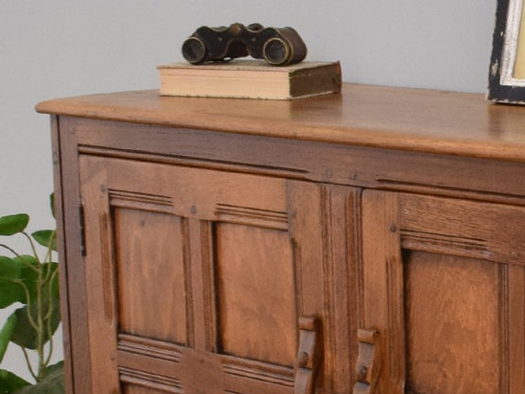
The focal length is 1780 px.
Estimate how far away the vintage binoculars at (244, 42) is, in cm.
292.2
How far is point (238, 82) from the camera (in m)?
2.848
